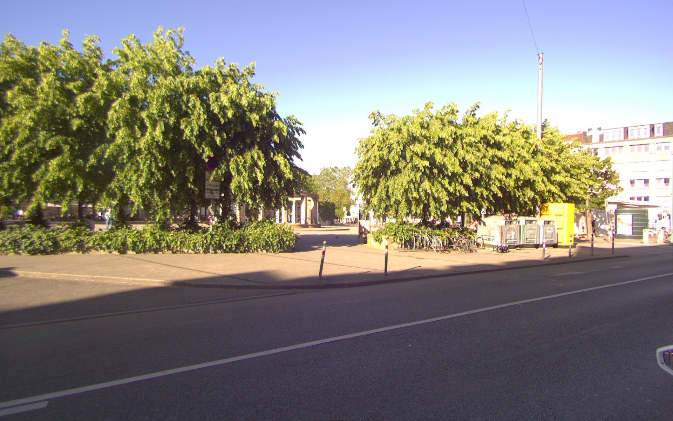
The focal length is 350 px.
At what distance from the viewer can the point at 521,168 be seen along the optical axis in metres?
18.0

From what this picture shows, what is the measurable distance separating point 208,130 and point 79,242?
19.8 feet

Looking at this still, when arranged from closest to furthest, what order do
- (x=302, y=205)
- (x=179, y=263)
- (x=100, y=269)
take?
(x=100, y=269)
(x=179, y=263)
(x=302, y=205)

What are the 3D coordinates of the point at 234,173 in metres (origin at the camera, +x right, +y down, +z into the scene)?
(-3.83, -1.39, 12.66)

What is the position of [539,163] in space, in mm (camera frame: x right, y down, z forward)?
(11260, -2680, 19353)

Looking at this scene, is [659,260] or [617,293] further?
[659,260]

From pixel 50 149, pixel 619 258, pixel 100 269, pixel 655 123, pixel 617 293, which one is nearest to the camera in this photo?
pixel 617 293

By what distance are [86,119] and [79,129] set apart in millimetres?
1342

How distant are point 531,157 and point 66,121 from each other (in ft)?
70.8

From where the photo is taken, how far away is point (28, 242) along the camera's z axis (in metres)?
11.8

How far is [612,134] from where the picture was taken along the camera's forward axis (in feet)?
223

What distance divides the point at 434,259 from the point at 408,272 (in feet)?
9.53

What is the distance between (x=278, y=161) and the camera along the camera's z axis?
1407 cm

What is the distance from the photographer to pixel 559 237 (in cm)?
1953

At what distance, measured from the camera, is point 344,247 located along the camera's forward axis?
1550 centimetres

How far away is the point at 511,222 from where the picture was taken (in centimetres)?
1727

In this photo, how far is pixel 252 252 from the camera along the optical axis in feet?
43.7

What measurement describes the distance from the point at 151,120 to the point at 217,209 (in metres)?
4.76

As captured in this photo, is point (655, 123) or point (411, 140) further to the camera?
point (655, 123)

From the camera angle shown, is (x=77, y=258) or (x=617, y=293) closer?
(x=617, y=293)

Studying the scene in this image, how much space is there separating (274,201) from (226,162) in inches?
109

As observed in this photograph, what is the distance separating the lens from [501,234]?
1697 cm

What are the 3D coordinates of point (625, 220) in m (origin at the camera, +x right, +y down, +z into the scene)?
(25.75, 0.67, 31.02)
